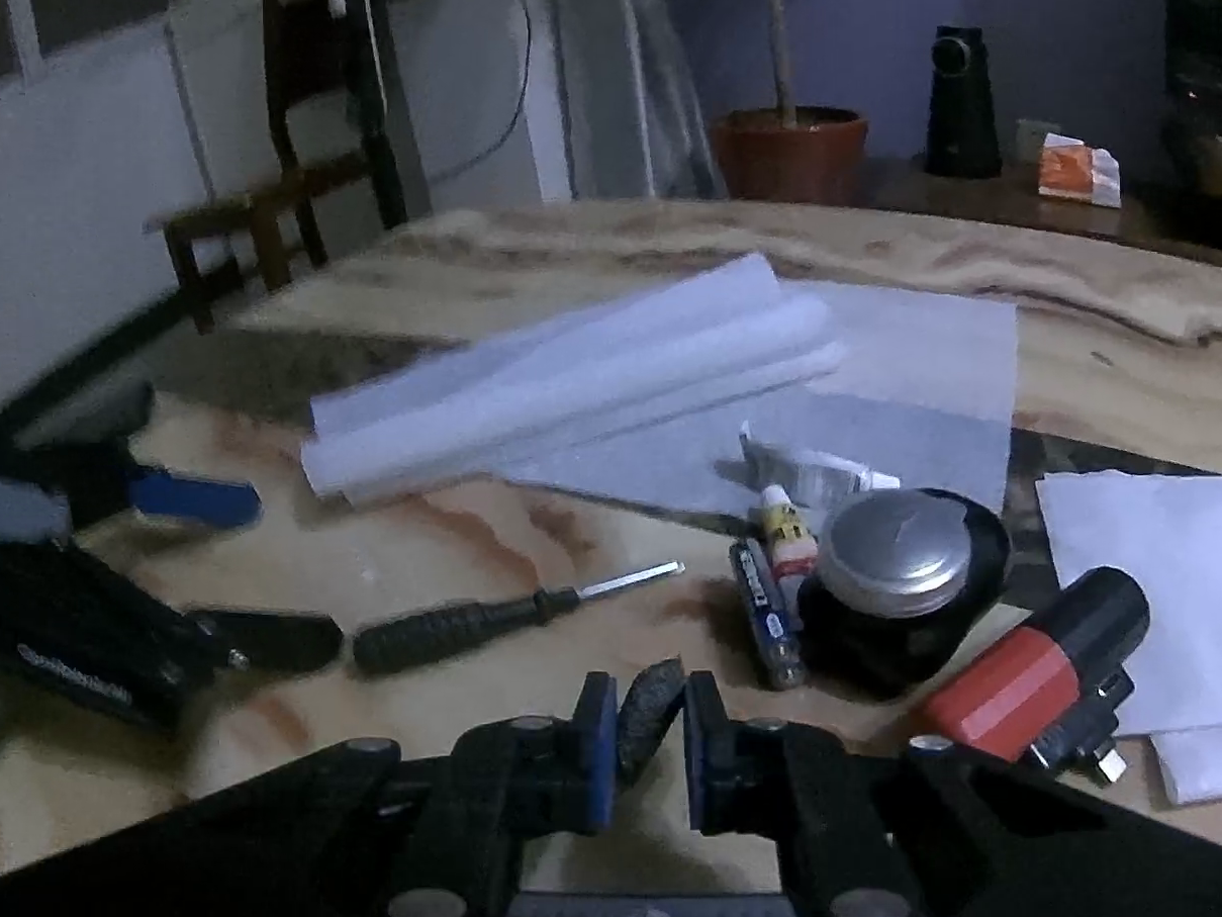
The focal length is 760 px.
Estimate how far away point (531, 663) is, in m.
0.22
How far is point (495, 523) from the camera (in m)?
0.27
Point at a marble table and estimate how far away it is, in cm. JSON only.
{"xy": [1156, 337], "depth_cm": 32.5}
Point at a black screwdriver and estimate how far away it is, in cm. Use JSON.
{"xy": [489, 625], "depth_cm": 22.2}
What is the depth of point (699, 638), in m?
0.21
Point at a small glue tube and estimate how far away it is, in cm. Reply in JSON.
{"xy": [787, 524], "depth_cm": 23.3}
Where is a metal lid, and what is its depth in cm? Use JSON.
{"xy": [904, 579], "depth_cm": 16.9}
